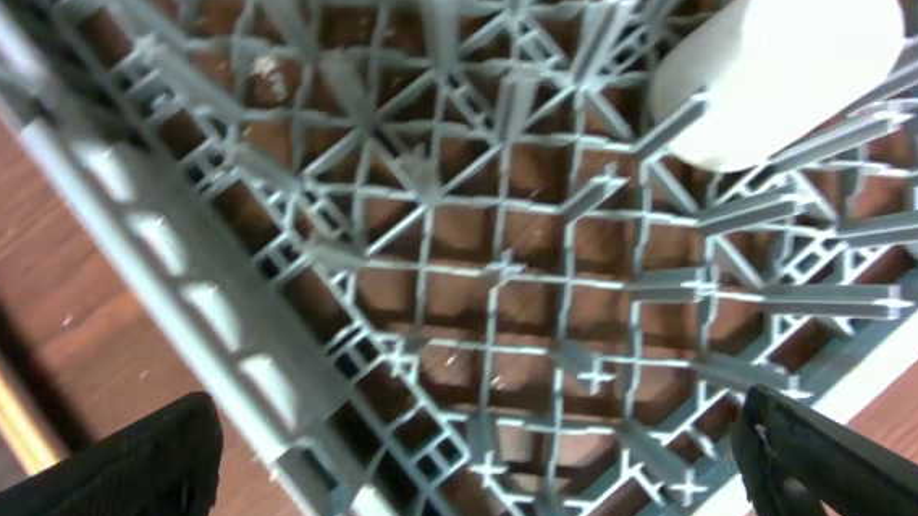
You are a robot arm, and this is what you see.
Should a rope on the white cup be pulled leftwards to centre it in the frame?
yes

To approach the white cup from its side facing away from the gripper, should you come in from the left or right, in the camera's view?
right

